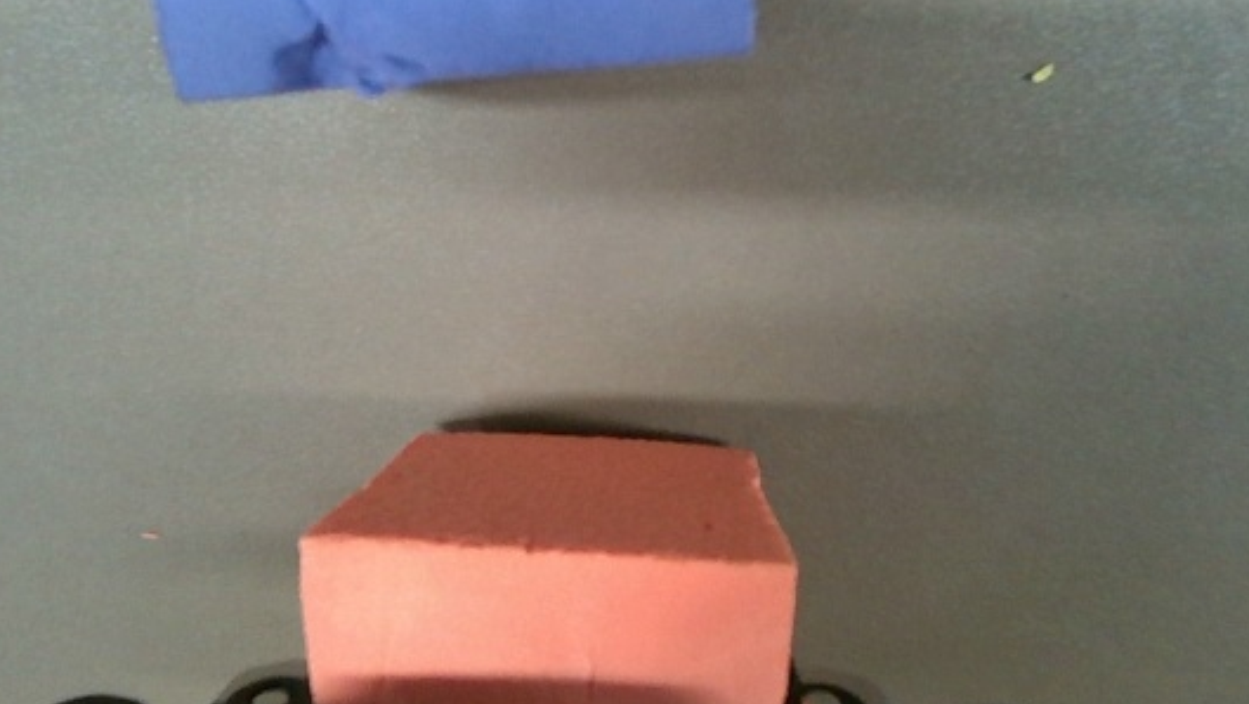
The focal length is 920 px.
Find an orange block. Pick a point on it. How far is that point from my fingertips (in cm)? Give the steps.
Where the fingertips would meet: pixel (570, 654), depth ≈ 16.4 cm
Orange block: pixel (551, 617), depth ≈ 11.1 cm
Ahead = object depth − fingertip depth = 11.1 − 16.4 = -5.3 cm
Right of the fingertips ≈ 0.1 cm
Down from the fingertips ≈ -2.5 cm
Straight-line distance = √(ahead² + right² + down²) = √((-5.3)² + 0.1² + (-2.5)²) = 5.9 cm
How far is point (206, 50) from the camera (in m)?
0.093
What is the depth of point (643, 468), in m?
0.147
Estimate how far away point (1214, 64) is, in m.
0.144
